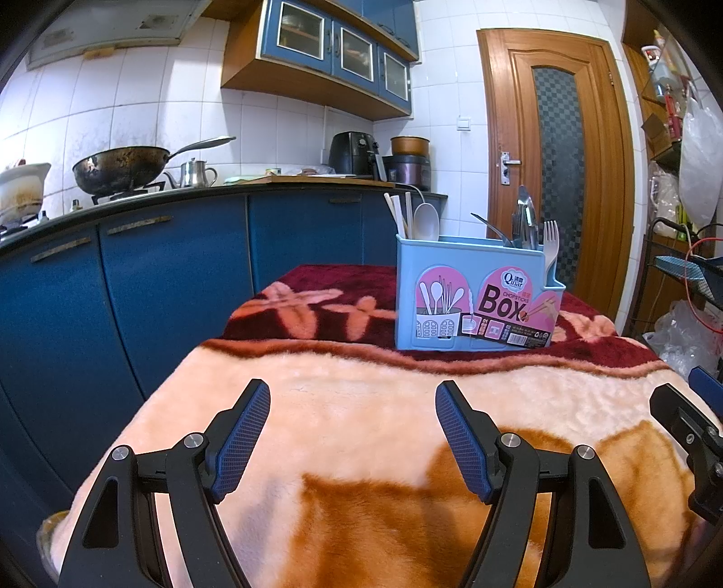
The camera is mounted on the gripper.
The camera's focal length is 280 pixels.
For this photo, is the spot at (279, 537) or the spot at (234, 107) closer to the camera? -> spot at (279, 537)
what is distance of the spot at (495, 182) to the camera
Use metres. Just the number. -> 1.223
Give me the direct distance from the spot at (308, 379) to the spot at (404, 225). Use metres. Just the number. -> 0.178
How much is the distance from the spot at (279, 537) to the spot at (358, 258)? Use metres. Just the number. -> 0.986
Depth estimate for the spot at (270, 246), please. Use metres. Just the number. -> 0.722
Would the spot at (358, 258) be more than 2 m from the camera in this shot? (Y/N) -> N.
